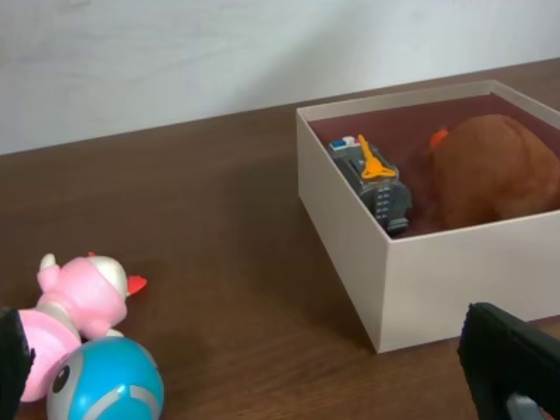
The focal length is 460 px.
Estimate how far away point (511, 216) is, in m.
0.327
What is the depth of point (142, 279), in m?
0.359
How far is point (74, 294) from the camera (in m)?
0.299
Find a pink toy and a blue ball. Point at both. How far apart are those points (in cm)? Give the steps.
Pink toy: at (87, 287), depth ≈ 30.4 cm
Blue ball: at (105, 385), depth ≈ 22.0 cm
Difference across the image ≈ 4.6 cm
Depth difference = 30.4 - 22.0 = 8.4 cm
Distance = √(difference across the image² + depth difference²) = √(4.6² + 8.4²) = 9.6 cm
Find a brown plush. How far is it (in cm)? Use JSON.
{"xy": [497, 174], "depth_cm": 33.1}
